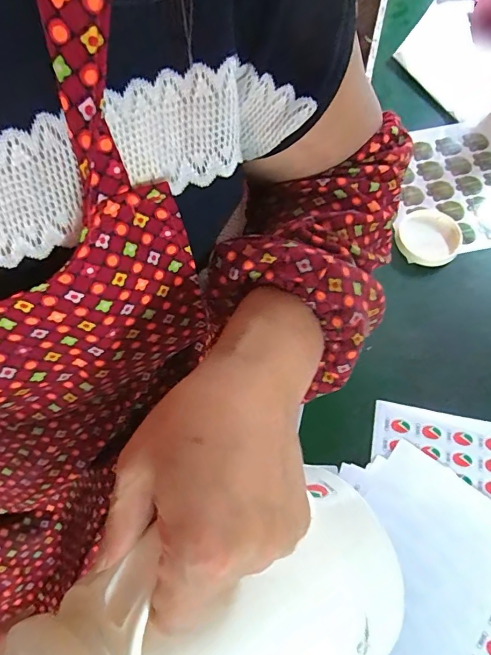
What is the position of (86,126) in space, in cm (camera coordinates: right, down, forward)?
(-6.0, -7.6, 16.2)

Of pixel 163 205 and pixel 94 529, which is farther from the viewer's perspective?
pixel 94 529

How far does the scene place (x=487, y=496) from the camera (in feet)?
1.434

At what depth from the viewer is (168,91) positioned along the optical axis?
186 millimetres

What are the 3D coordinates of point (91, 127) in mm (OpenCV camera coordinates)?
(-58, -75, 162)

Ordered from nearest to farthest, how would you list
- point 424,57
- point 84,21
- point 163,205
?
1. point 84,21
2. point 163,205
3. point 424,57

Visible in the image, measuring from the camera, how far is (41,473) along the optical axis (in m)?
0.348

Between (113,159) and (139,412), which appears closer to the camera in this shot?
(113,159)

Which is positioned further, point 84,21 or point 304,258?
point 304,258

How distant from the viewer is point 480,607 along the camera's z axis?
393 mm

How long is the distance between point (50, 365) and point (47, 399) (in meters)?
0.042

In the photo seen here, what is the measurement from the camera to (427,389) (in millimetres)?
490

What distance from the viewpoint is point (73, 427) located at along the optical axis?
330 millimetres

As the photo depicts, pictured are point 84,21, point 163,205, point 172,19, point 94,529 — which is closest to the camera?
point 84,21

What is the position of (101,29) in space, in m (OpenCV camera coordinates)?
(-0.049, -0.102, 0.147)

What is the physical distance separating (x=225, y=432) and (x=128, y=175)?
12.4 cm

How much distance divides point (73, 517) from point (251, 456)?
0.310m

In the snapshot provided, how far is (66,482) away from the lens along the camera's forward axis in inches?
14.31

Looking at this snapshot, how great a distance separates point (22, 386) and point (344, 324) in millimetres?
180

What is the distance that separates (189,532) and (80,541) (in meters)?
0.275

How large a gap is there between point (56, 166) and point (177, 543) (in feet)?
0.528

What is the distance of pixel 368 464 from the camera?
18.08 inches

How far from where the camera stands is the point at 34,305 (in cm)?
19.9
